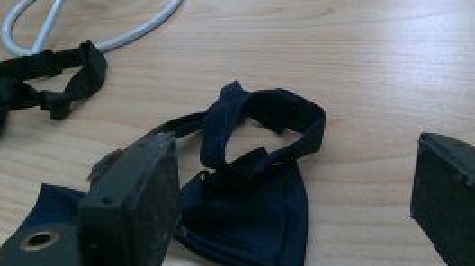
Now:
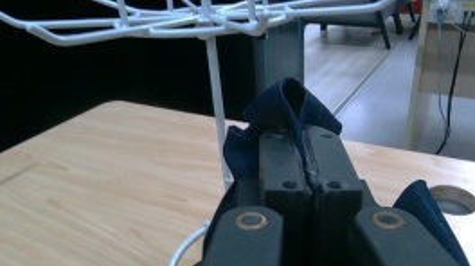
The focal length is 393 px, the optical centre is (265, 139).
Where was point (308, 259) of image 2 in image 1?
on the gripper
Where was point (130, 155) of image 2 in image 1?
out of view
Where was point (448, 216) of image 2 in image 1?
out of view
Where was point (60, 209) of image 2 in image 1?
out of view
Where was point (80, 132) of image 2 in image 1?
out of view
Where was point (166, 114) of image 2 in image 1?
out of view
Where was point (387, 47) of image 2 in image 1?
out of view
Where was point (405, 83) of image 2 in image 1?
out of view
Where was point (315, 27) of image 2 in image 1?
out of view
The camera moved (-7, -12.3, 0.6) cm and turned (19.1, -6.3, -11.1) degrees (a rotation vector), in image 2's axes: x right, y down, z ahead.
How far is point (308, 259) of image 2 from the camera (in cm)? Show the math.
Same point in image 1: it moves with the camera, so can't triangulate
Estimated depth ≈ 8.6 cm
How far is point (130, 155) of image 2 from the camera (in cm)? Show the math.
Same point in image 1: out of view, so can't triangulate
Estimated depth ≈ 49.9 cm
